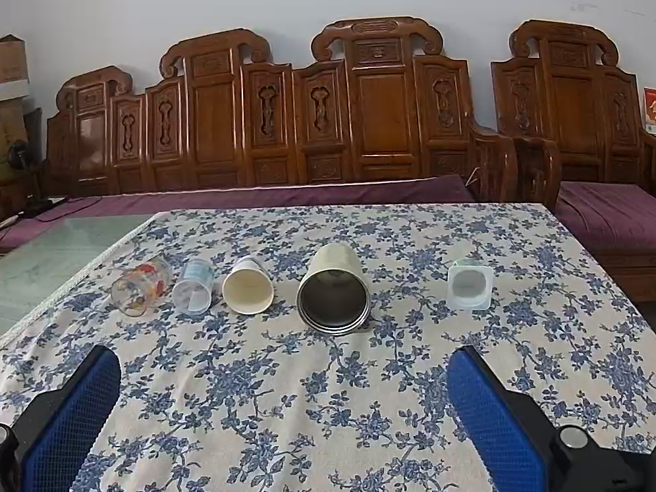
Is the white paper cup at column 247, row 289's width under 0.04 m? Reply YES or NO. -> NO
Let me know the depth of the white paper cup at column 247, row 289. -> 0.564 m
